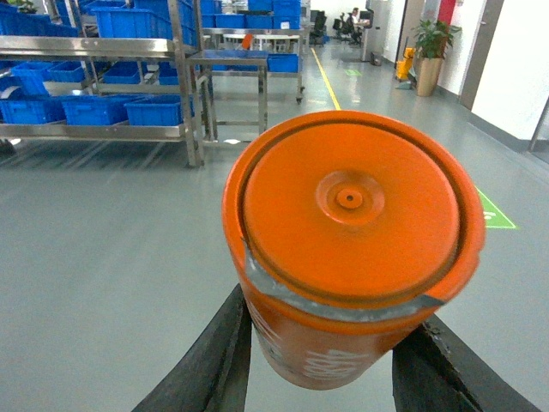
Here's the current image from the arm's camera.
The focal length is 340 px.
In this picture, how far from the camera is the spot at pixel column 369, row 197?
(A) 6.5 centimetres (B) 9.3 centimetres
A
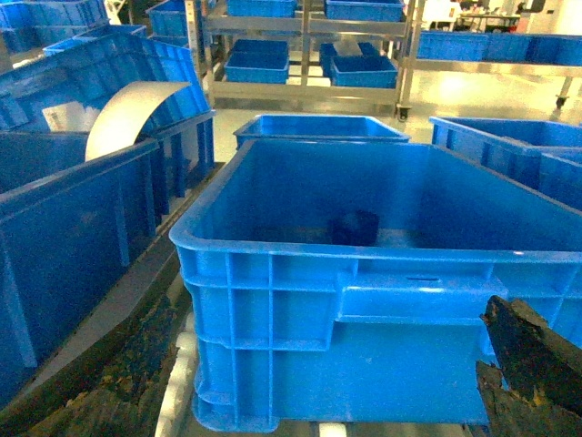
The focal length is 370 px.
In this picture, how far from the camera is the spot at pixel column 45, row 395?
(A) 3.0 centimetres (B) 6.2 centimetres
B
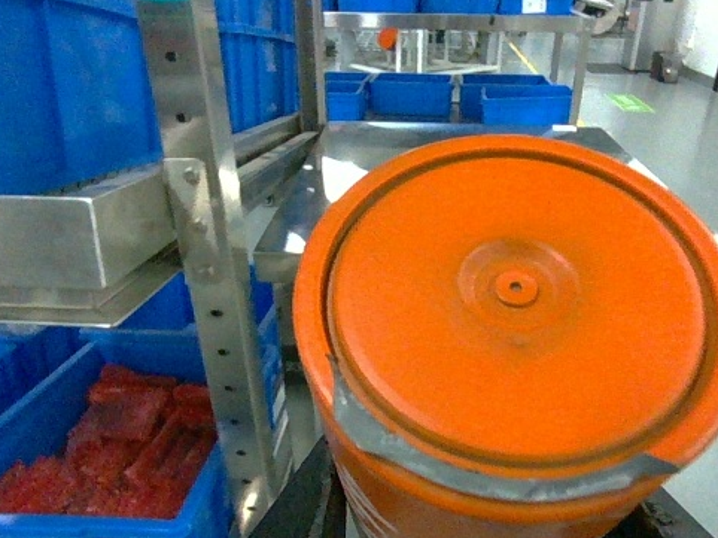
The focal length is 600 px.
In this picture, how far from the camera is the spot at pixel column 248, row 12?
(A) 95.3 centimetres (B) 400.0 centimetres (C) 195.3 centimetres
A
